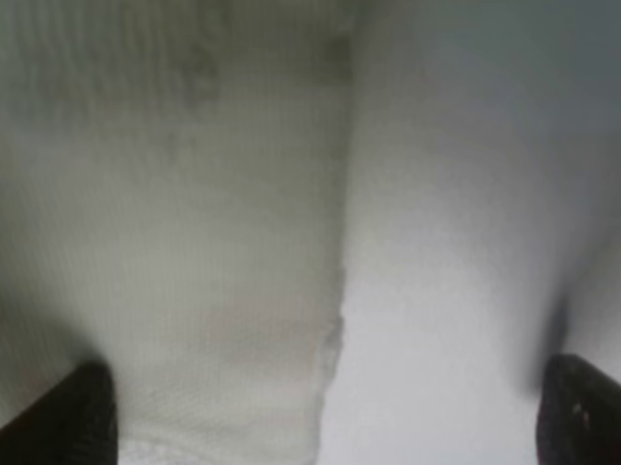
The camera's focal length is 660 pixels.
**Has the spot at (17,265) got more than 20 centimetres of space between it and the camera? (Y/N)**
N

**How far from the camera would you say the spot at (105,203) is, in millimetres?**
Around 104 millimetres.

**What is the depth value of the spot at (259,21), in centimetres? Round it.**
About 9 centimetres.

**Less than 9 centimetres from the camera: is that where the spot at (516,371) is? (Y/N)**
N

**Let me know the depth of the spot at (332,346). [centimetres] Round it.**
The spot at (332,346) sits about 12 centimetres away.

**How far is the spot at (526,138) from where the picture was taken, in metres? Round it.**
Somewhere near 0.10 metres.

